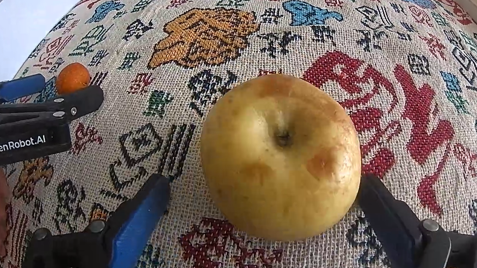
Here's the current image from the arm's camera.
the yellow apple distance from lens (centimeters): 7.8
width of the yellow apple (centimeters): 6.1
